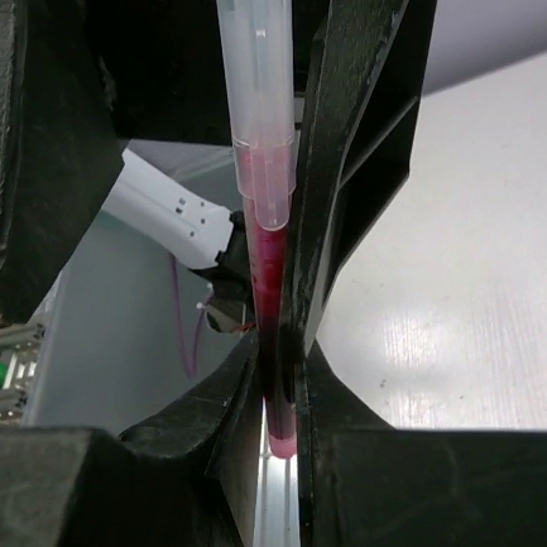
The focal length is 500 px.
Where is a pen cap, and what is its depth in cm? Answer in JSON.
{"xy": [253, 5], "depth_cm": 7.5}
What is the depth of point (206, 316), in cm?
69.2
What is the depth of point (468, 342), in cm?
51.3
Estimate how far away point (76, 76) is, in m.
0.123
